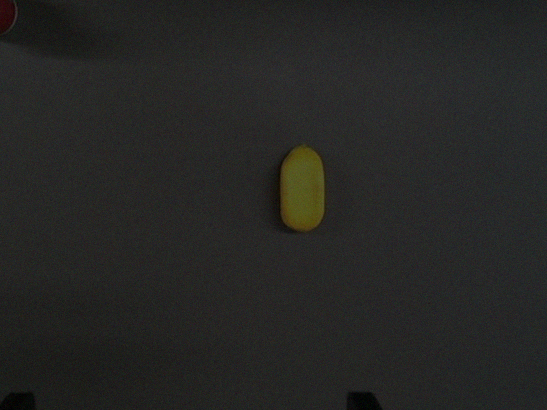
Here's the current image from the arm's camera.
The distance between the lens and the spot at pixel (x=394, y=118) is 579 mm.
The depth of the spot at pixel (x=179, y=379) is 580 mm.
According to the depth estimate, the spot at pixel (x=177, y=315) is 572 mm from the camera.
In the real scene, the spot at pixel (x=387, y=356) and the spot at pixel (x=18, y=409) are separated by 532 mm, point to point.
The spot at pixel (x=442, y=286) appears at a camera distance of 604 mm.
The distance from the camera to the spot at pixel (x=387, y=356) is 605 mm.
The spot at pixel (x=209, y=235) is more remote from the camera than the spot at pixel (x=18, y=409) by 444 mm.
